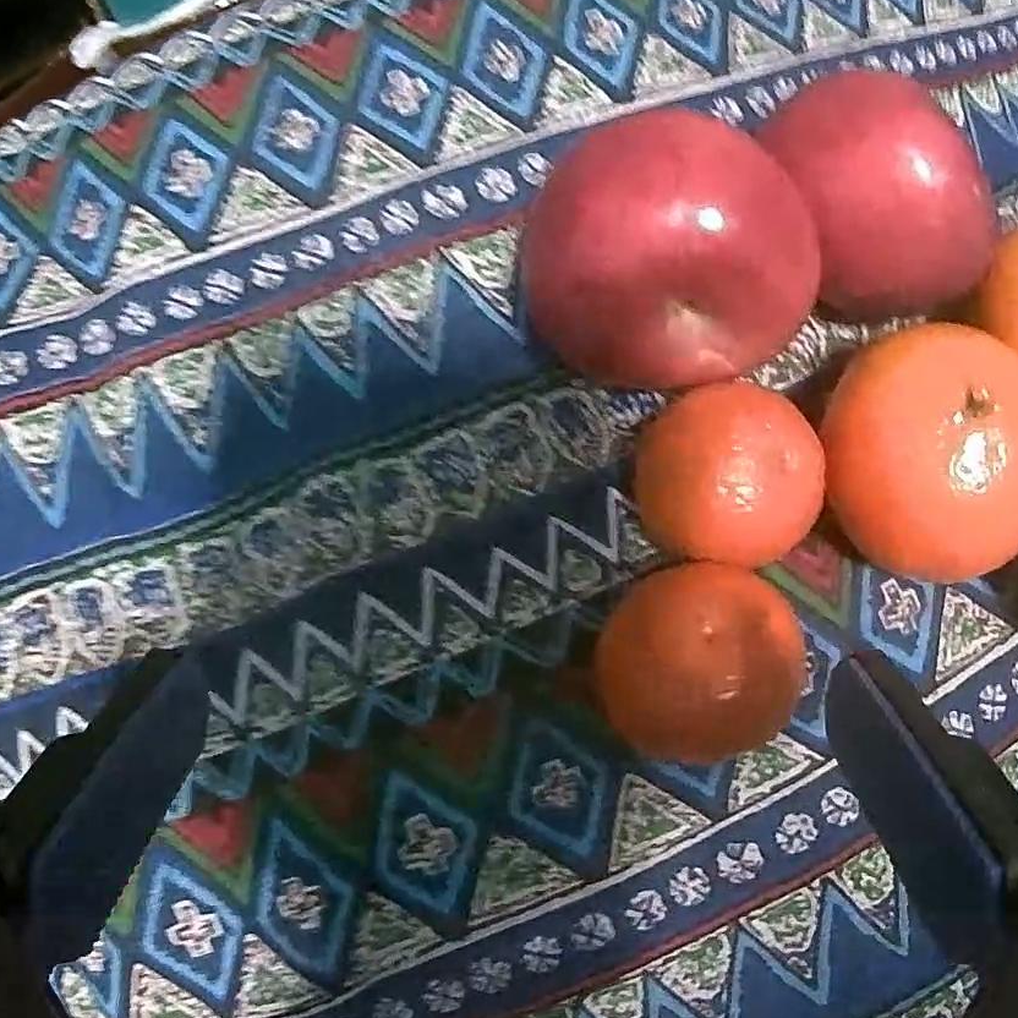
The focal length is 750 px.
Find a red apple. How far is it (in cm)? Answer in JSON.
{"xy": [669, 245], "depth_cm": 15.3}
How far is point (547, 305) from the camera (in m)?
0.170
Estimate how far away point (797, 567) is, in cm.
19.5
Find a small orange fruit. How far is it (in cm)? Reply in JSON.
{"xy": [731, 466], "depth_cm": 16.2}
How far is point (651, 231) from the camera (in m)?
0.152
